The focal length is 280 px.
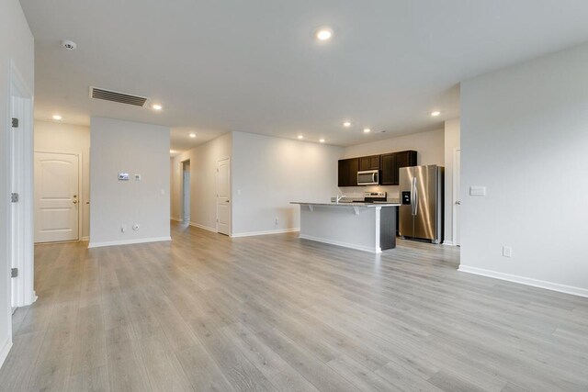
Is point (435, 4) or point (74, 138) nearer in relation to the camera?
point (435, 4)

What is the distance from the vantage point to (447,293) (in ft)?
9.86

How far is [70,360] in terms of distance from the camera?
5.88 feet

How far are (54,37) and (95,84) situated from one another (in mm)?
1281

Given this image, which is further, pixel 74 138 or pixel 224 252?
pixel 74 138

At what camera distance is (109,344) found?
1979 mm

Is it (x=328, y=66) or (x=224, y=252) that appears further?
(x=224, y=252)

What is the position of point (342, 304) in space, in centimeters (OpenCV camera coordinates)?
(47, 105, 270)

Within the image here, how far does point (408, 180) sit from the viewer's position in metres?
6.70

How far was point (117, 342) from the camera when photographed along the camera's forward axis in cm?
200

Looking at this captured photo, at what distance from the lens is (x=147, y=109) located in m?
5.21

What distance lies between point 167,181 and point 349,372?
6.10m

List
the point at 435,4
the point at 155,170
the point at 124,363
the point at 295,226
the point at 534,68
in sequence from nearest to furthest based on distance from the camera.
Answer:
the point at 124,363 < the point at 435,4 < the point at 534,68 < the point at 155,170 < the point at 295,226

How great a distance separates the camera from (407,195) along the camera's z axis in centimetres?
671

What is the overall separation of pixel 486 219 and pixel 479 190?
394 millimetres

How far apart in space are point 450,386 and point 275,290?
189cm

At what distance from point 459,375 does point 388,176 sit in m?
6.37

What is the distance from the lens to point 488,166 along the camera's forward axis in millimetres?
3621

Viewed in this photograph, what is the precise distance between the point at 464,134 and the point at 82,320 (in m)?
4.79

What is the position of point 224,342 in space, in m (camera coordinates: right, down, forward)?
(-0.50, 1.05, 2.00)

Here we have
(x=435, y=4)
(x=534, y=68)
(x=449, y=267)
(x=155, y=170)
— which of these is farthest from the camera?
(x=155, y=170)

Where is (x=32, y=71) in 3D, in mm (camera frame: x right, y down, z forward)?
(-2576, -1232, 2754)

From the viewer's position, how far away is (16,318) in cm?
240
